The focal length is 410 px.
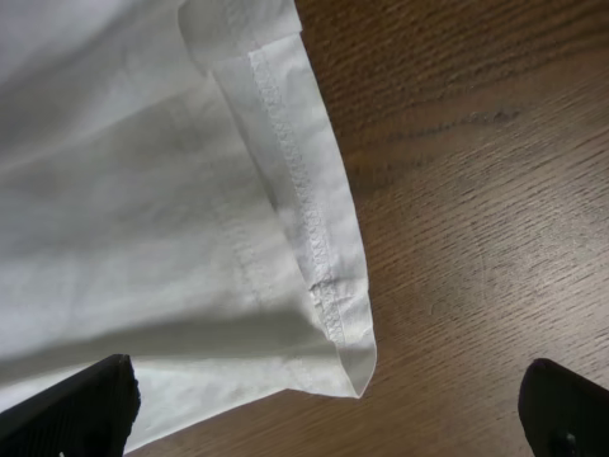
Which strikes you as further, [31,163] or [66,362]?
[66,362]

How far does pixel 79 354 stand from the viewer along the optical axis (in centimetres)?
17.5

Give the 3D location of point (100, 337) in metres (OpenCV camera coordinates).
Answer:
(-0.083, 0.044, 0.173)

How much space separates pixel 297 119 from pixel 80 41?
7.6cm

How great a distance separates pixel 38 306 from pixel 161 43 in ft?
0.371

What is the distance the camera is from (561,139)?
14.8 centimetres

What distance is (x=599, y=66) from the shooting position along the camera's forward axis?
14.0 cm

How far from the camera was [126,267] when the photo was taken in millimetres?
164

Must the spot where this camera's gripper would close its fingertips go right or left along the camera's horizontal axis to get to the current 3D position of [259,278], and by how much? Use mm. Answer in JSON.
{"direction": "left", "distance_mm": 23}

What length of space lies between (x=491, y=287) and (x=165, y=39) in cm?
15.4

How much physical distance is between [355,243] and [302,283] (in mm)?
27

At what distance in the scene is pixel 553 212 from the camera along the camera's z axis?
15.7 centimetres

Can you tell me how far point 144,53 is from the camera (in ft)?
0.462

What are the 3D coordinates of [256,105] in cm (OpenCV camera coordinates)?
(-1.6, -4.3, 14.5)

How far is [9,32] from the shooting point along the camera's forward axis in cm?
13.9

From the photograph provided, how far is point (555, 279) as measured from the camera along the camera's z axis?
165mm

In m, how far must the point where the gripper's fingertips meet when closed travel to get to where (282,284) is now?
0.073

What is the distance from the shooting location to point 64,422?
7.2cm

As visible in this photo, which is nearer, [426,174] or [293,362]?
[426,174]

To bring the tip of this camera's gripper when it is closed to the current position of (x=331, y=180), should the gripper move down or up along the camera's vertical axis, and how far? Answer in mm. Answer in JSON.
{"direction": "up", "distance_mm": 52}

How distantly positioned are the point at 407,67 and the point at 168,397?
0.542 feet

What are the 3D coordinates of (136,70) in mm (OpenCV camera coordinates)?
(-57, -54, 142)

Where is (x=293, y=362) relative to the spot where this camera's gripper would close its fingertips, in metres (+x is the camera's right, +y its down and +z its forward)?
(-0.010, 0.023, 0.082)

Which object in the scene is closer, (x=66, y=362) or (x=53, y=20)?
(x=53, y=20)

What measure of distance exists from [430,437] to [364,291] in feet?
0.273
